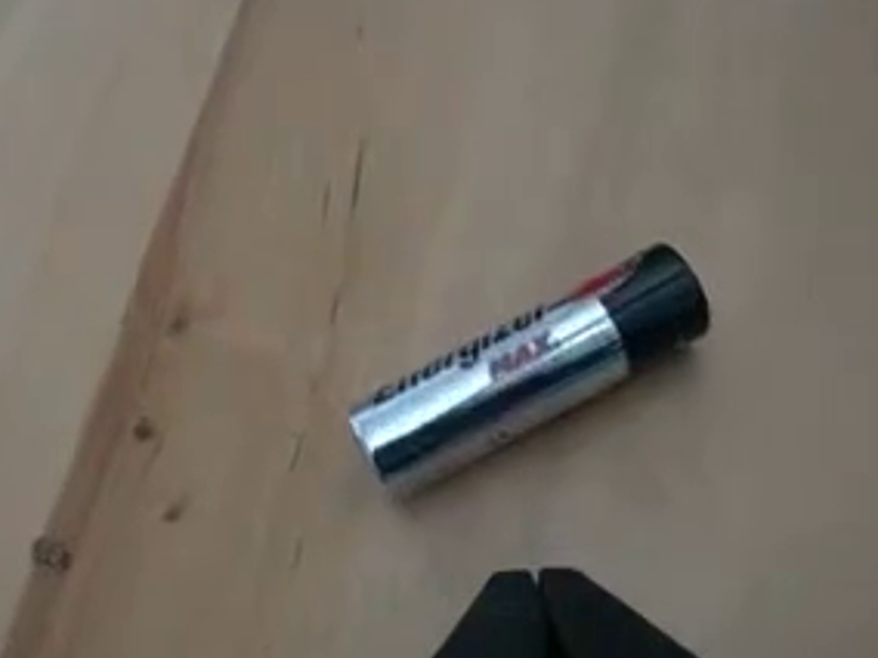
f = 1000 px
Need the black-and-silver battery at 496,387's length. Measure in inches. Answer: 2.0
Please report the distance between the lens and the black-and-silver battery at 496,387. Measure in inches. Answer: 5.2
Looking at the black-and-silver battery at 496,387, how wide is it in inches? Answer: 0.6
